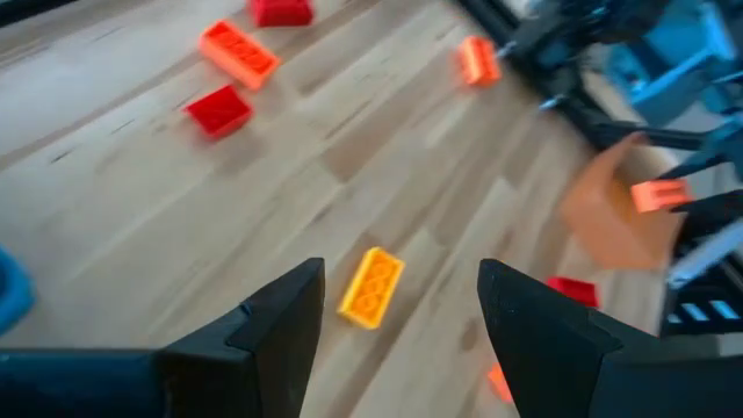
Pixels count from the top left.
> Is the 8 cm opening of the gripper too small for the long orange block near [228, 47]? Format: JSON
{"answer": false}
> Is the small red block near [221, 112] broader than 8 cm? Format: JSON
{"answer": false}
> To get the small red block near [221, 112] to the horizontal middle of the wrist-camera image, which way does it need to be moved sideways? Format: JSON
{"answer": "right"}
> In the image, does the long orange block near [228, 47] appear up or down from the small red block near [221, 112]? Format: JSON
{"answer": "up"}
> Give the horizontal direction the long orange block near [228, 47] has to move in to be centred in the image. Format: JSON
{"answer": "right"}
